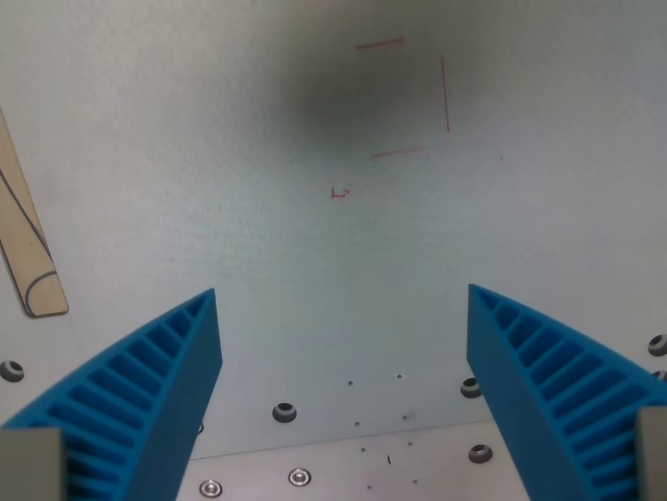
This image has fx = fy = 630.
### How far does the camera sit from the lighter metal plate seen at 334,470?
about 15.1 inches

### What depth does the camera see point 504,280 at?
about 13.2 inches

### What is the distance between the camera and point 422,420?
about 14.6 inches

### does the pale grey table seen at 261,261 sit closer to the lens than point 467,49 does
no

